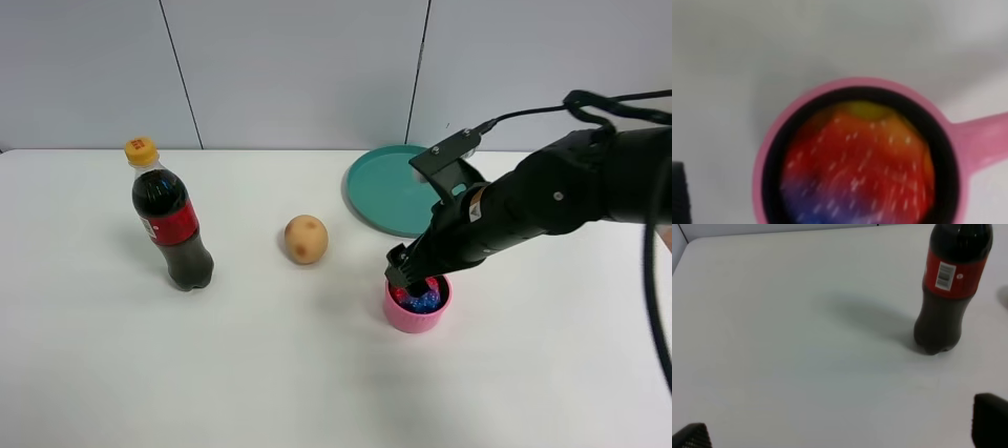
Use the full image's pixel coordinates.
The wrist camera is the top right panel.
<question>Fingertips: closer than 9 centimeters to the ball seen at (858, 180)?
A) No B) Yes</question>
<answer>B</answer>
